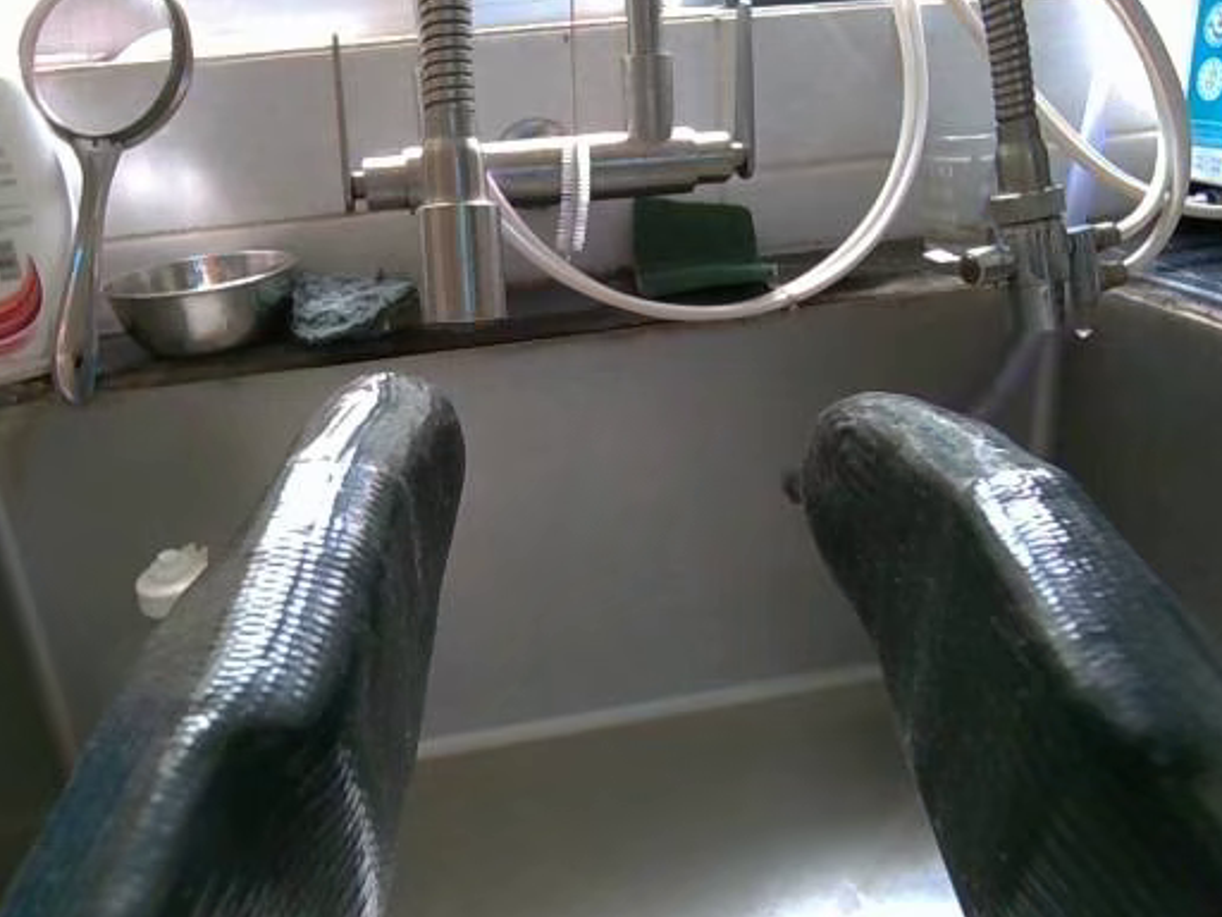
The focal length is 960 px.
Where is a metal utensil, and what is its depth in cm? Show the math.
Position in the image: (196, 306)
Edges: (119, 318), (291, 290)
Size in the image = sqrt((291 - 119)^2 + (318 - 290)^2) = 174 px
True size: about 7.5 cm
Distance from the camera = focal length * true size / size in the image = 960 * 7.5 / 174 = 41.4 cm
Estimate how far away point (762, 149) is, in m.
0.496
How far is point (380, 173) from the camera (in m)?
0.430
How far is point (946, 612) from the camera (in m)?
0.076
